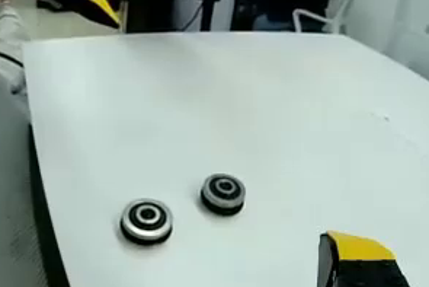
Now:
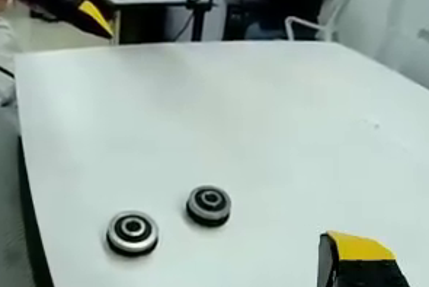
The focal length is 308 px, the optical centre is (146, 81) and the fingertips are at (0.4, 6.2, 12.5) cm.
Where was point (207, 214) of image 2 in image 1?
[221, 203]
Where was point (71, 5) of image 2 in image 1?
out of view
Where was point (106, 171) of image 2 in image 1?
[119, 158]
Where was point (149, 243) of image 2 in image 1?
[164, 231]
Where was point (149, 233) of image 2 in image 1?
[163, 221]
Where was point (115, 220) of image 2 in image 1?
[129, 208]
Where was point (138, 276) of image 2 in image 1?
[152, 265]
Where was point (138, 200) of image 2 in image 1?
[152, 188]
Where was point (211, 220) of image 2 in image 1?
[225, 209]
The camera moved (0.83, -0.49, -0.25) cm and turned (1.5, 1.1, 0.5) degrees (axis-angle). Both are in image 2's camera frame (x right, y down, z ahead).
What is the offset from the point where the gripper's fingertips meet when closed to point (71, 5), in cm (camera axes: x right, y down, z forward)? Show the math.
Match in image 1: out of view, so can't triangulate
Depth ≈ 30.8 cm
Right of the camera ≈ -7.7 cm
Down from the camera ≈ -7.9 cm
From the fingertips = (right, down, depth) − fingertips = (-7.7, -7.9, 30.8) − (0.4, 6.2, 12.5) = (-8.1, -14.1, 18.3) cm
Between the fingers? no
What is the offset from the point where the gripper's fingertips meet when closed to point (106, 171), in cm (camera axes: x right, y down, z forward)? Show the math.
Match in image 1: (119, 158)
Lens distortion: small
Without the rotation = (119, 158) rotated by (-1.5, -1.1, -0.5) degrees = (114, 167)
Parallax in x = 114 − 106 = 8 px, too small to triangulate
Depth ≈ 32.3 cm
Right of the camera ≈ -4.3 cm
Down from the camera ≈ 9.8 cm
From the fingertips = (right, down, depth) − fingertips = (-4.3, 9.8, 32.3) − (0.4, 6.2, 12.5) = (-4.7, 3.6, 19.8) cm
Between the fingers? no
